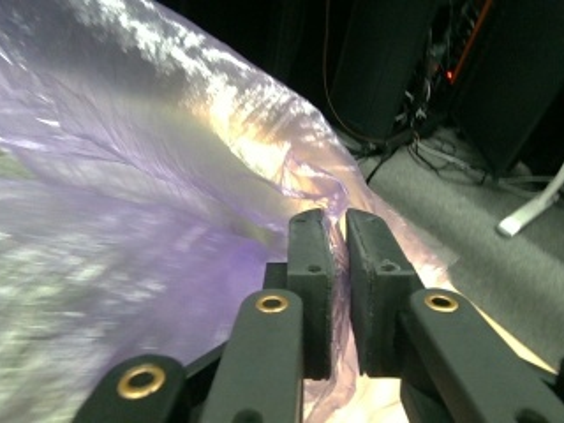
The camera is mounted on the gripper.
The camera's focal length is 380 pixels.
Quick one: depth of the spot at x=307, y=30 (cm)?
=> 145
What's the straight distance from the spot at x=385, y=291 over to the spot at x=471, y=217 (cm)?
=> 165
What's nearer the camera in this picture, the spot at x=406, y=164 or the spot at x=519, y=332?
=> spot at x=519, y=332
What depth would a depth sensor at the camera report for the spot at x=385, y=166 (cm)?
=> 172
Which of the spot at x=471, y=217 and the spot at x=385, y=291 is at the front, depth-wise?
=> spot at x=385, y=291
